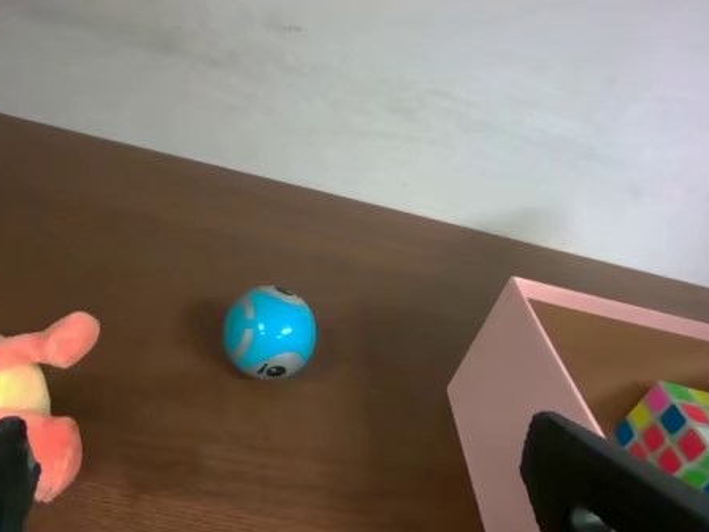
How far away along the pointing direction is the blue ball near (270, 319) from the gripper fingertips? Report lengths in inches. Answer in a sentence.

The gripper's remaining advance to be level with the blue ball near (270, 319) is 7.6 in.

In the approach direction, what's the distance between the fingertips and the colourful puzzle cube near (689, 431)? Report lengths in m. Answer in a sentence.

Looking down the gripper's axis, the fingertips are behind the colourful puzzle cube near (689, 431) by 0.163 m.

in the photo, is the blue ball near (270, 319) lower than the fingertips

No.

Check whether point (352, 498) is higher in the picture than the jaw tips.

No.

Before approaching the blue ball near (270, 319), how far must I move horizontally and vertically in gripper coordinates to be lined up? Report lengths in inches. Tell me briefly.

Go 0.3 in to the left and 3.8 in down.

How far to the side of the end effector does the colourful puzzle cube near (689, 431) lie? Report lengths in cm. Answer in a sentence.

The sideways correction needed to align the end effector with the colourful puzzle cube near (689, 431) is 24.7 cm to the right.

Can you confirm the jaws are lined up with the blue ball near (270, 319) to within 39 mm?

No

